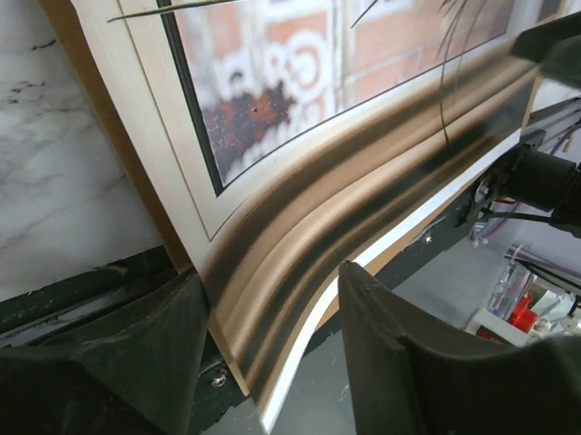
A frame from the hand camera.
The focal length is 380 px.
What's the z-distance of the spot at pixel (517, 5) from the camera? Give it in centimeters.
Around 27 cm.

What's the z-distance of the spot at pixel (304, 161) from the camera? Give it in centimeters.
Around 18 cm.

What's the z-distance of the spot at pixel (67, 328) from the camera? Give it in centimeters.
Around 14 cm.

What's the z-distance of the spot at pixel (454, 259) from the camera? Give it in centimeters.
Around 48 cm.

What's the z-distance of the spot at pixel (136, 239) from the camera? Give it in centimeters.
Around 14 cm.

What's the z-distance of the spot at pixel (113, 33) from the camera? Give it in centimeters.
Around 10 cm.

